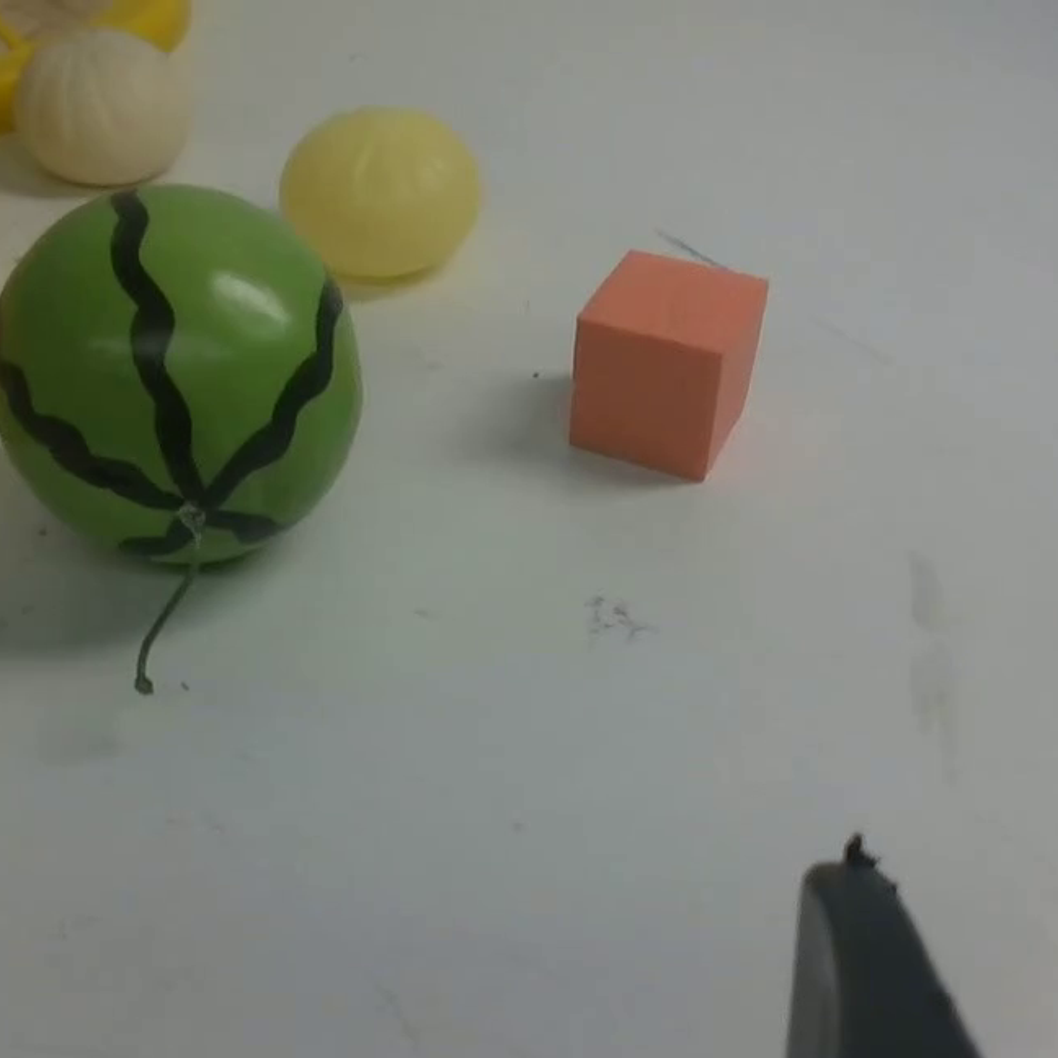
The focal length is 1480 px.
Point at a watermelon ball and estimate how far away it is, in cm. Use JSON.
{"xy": [172, 374], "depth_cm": 27.6}
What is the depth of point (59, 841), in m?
0.27
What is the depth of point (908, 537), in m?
0.33
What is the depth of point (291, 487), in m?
0.30
